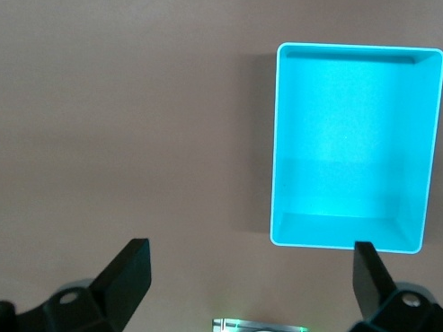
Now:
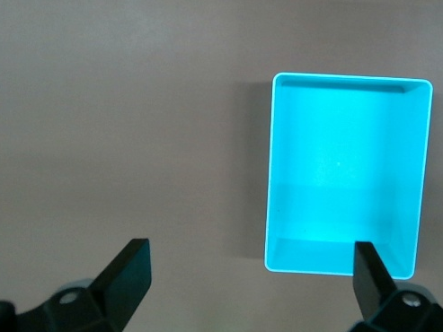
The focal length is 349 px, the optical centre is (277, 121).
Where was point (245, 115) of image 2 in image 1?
[249, 88]
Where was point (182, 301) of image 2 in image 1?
[190, 274]
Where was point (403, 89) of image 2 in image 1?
[414, 59]
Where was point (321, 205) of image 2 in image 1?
[327, 180]
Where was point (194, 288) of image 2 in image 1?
[201, 262]
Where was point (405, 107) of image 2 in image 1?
[416, 78]
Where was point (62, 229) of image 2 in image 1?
[69, 204]
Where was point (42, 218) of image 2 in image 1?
[49, 193]
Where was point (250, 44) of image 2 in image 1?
[253, 14]
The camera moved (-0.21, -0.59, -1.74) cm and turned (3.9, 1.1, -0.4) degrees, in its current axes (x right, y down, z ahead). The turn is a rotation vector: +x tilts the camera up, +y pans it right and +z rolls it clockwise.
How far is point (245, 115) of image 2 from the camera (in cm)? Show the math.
In image 1: (249, 88)
Lens distortion: small
With the camera's turn undone = (249, 88) rotated by (-3.9, -1.1, 0.4) degrees = (243, 112)
Parallax in y = 112 - 115 = -3 px, too small to triangulate
Estimated depth ~ 63.3 cm
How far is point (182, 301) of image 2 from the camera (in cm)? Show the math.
In image 1: (190, 274)
Lens distortion: small
With the camera's turn undone = (190, 274) rotated by (-3.9, -1.1, 0.4) degrees = (179, 303)
Parallax in x = 179 - 182 = -3 px, too small to triangulate
Estimated depth ~ 67.4 cm
